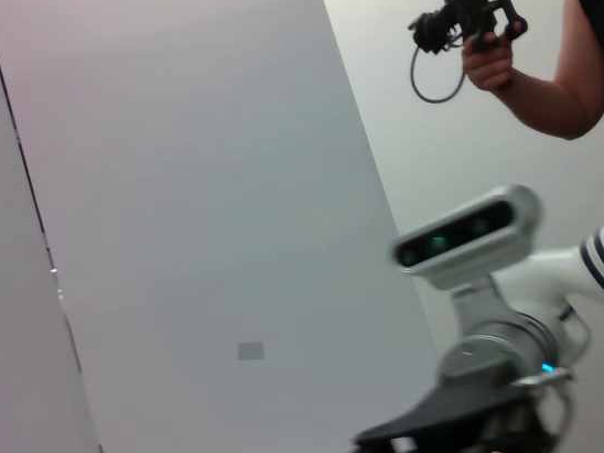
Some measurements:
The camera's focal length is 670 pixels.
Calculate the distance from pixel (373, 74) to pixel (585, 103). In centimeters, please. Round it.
114 cm.
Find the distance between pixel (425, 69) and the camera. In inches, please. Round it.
85 in.
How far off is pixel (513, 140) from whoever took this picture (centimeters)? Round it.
207 cm.
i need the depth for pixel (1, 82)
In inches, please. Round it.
33 in.
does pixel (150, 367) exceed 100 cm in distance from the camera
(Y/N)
N.
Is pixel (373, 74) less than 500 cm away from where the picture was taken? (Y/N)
Y.
